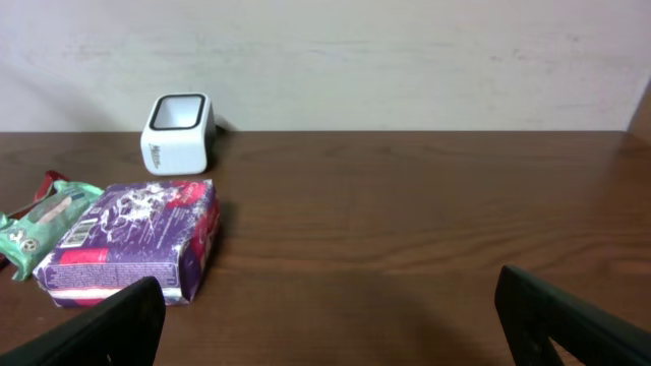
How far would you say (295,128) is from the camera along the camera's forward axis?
2.012 feet

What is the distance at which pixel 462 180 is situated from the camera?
46.1 cm

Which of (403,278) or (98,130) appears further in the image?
(98,130)

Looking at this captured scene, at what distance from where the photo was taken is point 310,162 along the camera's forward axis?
0.511 metres

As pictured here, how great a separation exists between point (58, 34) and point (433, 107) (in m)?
0.642

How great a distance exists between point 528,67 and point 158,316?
646 millimetres

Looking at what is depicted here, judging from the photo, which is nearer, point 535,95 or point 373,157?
point 373,157

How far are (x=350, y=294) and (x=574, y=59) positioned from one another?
1.822 ft

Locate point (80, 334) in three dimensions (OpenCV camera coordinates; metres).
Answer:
(-0.048, 0.030, 0.065)

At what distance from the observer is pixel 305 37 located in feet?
1.742

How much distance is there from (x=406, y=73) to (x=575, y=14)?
26.8cm

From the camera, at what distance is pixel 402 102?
0.584 meters

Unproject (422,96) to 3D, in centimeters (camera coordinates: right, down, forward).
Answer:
(17.6, -15.0, 57.8)

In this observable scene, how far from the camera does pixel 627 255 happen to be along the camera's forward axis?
33.1cm

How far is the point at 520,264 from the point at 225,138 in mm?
482

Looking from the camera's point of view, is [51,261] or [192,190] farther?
[192,190]

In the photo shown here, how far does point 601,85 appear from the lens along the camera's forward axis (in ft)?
1.854

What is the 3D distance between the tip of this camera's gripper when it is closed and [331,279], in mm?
224

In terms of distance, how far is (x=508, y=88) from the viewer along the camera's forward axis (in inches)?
22.39

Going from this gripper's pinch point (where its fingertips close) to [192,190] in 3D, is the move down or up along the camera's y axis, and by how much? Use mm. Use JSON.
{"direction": "up", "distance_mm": 26}

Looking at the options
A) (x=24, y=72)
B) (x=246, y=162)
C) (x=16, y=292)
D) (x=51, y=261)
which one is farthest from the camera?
(x=24, y=72)

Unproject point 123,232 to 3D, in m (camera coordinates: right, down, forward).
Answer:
(-0.171, 0.044, 0.282)

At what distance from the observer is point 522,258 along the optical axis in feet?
1.082

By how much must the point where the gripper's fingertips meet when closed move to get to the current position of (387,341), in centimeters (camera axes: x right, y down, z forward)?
(5.1, 9.0, 16.2)

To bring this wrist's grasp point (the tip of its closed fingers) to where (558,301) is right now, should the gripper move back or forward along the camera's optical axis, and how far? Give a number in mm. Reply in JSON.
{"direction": "back", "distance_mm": 24}

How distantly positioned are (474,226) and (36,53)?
731 mm

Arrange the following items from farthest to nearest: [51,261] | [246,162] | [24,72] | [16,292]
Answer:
1. [24,72]
2. [246,162]
3. [16,292]
4. [51,261]
